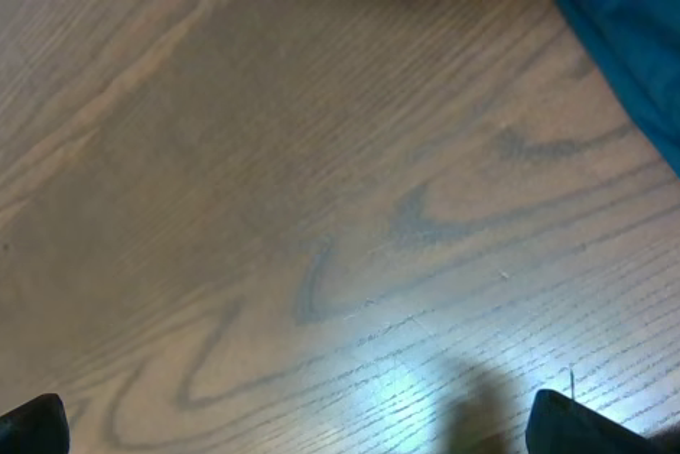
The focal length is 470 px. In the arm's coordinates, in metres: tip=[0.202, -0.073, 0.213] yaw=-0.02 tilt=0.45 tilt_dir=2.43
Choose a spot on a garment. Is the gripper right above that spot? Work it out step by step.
Garment: pixel (674, 49)
Where the gripper would land: (415, 263)
Error right in the picture ≈ 0.124 m
Error up in the picture ≈ 0.118 m
Picture right, in the arm's axes = (cos(yaw), sin(yaw)) = (cos(-0.02), sin(-0.02)) = (1.000, -0.020)
Picture up, in the arm's axes = (-sin(yaw), cos(yaw)) = (0.020, 1.000)
Move = error right × picture right + error up × picture up = 0.124 × (1.000, -0.020) + 0.118 × (0.020, 1.000) = (0.126, 0.116) m
New position = tip + move = (0.202, -0.073) + (0.126, 0.116) = (0.328, 0.043) m
Length of the move = √(0.126² + 0.116²) = 0.171 m
Lined up (within 0.02 m)? 0.171 ≥ 0.02, so no
